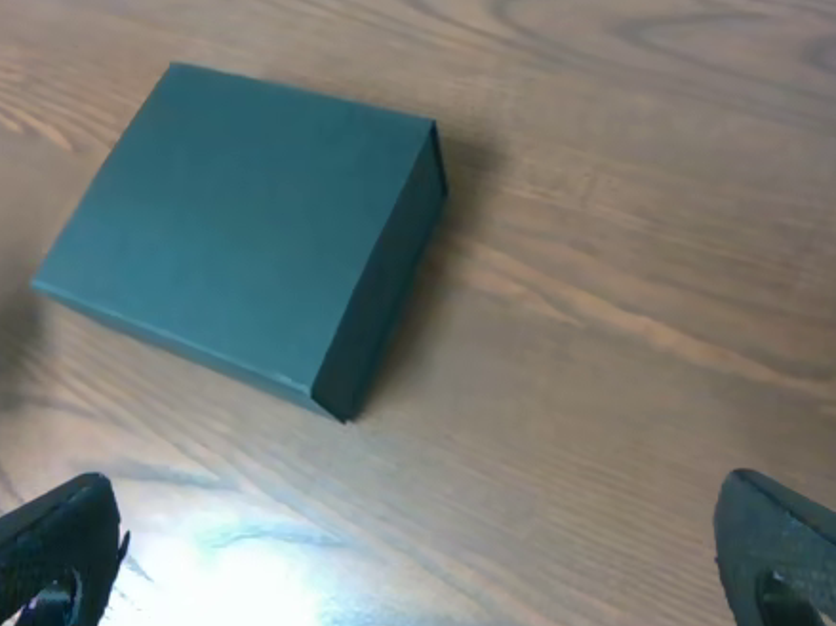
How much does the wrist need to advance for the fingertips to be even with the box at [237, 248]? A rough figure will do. 27 cm.
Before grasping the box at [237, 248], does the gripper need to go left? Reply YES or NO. YES.
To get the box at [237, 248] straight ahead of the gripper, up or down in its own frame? Down.
